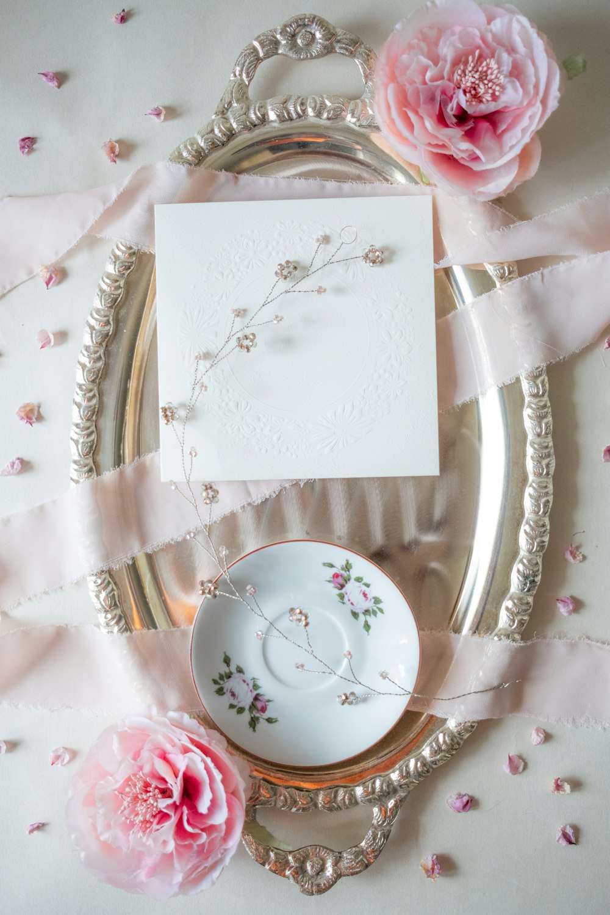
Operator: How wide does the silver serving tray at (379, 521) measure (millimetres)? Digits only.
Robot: 287
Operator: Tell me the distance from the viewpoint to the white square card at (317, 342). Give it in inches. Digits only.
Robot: 18.0
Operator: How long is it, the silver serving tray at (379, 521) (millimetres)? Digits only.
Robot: 501
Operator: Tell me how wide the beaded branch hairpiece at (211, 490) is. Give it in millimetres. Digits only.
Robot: 234
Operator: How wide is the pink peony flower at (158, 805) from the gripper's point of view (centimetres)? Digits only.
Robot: 10.0
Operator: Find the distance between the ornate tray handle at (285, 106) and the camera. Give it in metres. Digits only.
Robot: 0.459
